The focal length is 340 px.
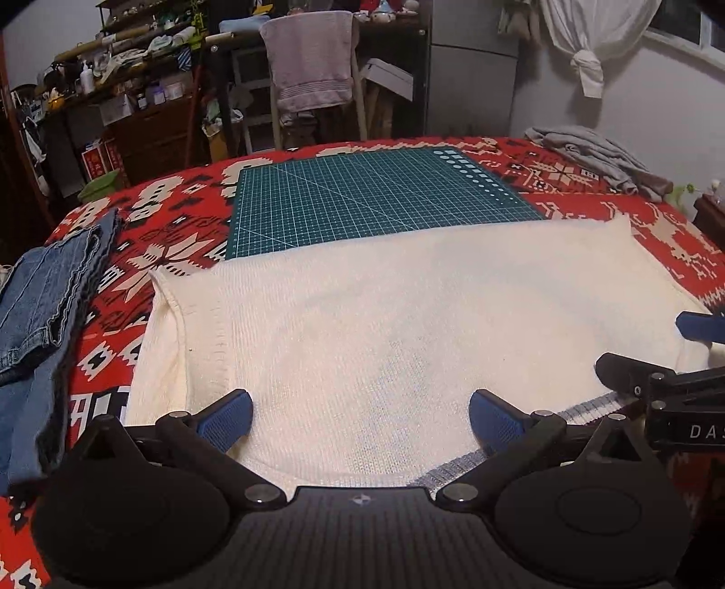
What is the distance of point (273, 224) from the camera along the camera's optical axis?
284mm

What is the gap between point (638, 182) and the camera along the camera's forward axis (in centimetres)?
35.3

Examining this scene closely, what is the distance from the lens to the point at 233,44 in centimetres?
99.1

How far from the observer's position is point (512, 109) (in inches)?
58.80

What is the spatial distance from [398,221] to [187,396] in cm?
21.7

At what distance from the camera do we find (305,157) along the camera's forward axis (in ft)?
1.356

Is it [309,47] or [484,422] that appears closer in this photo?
[484,422]

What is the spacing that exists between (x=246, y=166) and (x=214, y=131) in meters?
1.280

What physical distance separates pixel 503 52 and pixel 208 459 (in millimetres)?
1891

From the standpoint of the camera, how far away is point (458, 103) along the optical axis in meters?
1.377

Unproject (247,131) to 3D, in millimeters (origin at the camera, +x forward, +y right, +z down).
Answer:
(1580, -636, -1019)

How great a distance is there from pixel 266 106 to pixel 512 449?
1.925 m

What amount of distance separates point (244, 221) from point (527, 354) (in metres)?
0.257

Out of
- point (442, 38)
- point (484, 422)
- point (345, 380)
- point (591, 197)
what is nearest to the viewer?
point (484, 422)

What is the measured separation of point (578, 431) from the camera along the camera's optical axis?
0.280ft

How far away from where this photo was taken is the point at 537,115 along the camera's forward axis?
1348mm

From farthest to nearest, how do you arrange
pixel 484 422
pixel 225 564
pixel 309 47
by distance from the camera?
pixel 309 47, pixel 484 422, pixel 225 564

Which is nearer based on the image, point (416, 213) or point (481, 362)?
point (481, 362)

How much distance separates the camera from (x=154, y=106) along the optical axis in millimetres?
1154

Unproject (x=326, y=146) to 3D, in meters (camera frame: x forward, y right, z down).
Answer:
(0.444, -0.054, -0.246)

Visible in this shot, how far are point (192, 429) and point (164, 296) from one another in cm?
14.7

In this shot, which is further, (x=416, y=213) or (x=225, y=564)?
(x=416, y=213)

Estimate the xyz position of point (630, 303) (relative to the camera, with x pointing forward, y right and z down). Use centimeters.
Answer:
(18.7, 19.3, -0.9)
